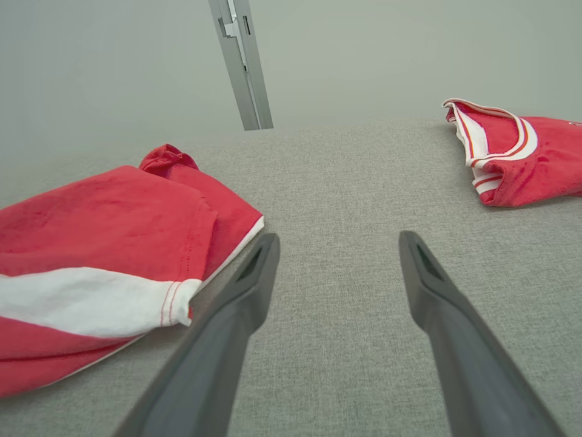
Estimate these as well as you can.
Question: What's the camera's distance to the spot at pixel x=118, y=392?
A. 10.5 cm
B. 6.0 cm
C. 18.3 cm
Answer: C. 18.3 cm

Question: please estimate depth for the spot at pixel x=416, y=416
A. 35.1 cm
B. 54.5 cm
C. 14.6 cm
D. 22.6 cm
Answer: C. 14.6 cm

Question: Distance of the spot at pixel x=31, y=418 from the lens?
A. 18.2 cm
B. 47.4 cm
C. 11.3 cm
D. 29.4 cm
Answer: A. 18.2 cm

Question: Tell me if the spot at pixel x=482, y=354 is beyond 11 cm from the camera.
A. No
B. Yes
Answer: A. No

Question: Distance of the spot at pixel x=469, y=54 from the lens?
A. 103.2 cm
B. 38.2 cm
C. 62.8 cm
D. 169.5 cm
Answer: C. 62.8 cm

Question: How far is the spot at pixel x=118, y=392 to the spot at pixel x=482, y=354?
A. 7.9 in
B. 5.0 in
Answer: A. 7.9 in

